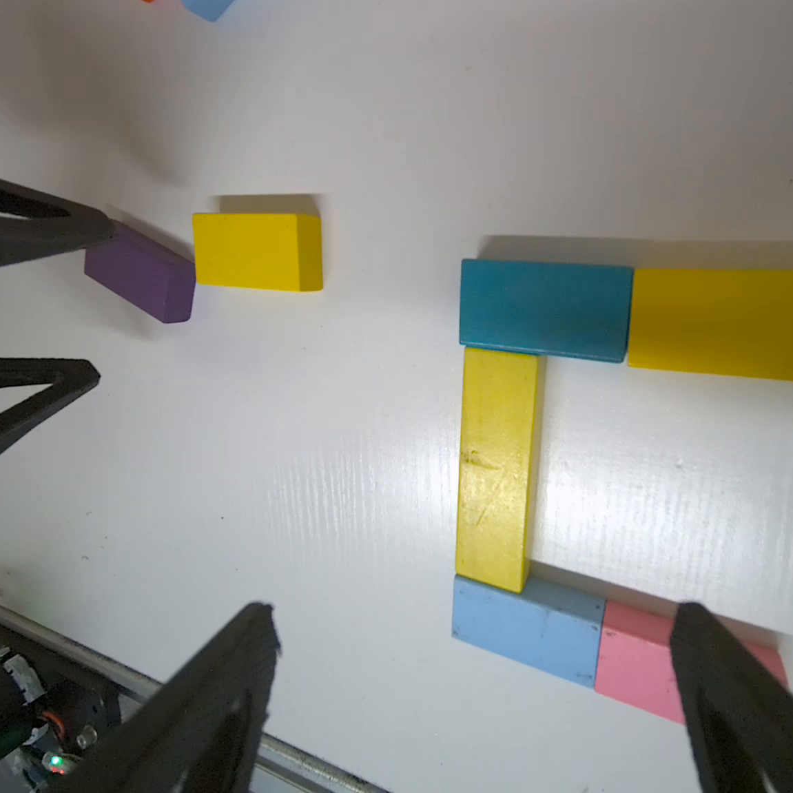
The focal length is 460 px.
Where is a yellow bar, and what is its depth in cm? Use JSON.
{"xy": [251, 249], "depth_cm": 19.7}
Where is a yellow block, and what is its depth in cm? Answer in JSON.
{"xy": [743, 323], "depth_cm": 13.9}
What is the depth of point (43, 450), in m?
0.296
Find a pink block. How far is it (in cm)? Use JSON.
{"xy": [637, 679], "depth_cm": 16.8}
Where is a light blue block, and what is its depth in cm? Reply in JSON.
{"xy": [541, 627], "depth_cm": 18.0}
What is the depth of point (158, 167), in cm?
22.3
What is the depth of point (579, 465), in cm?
17.8
